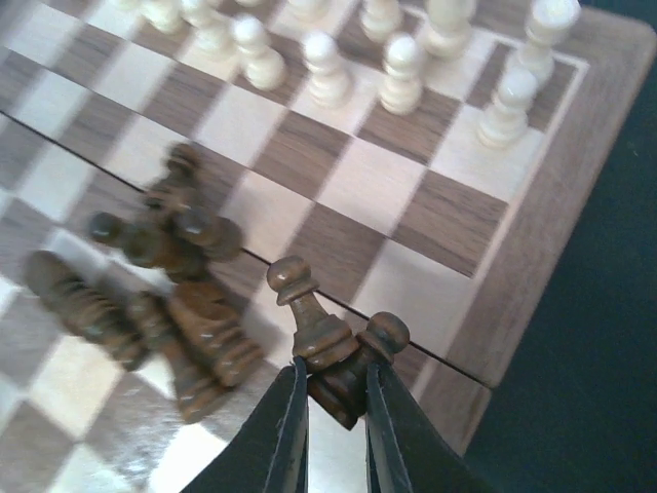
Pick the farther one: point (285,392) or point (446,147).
Point (446,147) is more distant.

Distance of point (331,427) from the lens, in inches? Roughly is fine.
5in or so.

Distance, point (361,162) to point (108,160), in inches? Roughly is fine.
Estimated: 4in.

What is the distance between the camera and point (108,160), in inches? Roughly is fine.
Approximately 7in.

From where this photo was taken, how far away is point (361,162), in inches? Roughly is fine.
It's 6in away.

